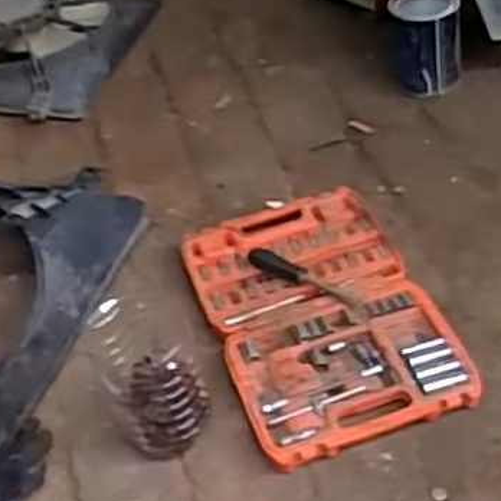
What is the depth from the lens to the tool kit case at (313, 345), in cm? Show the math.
Opposite edges: (272, 203), (373, 439)
Actual size parallel to the image plane ≈ 30.5 cm
Size in the image = sqrt((373 - 272)^2 + (439 - 203)^2) = 257 px
Focal length ≈ 880 px
Distance from the camera = focal length * actual size / size in the image = 880 * 30.5 / 257 = 104.4 cm
